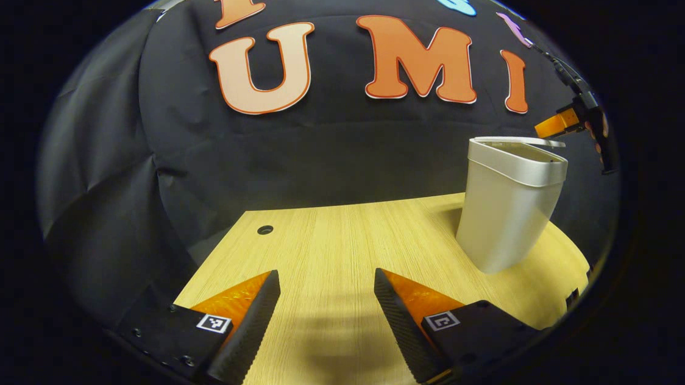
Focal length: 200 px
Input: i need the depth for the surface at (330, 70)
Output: around 16.0 inches
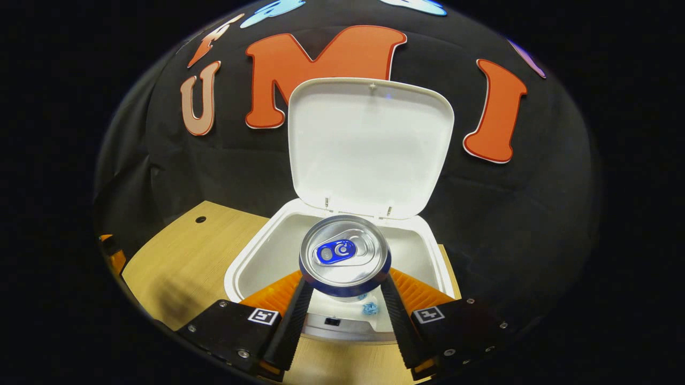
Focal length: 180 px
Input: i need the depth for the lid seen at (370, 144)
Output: around 7.3 inches
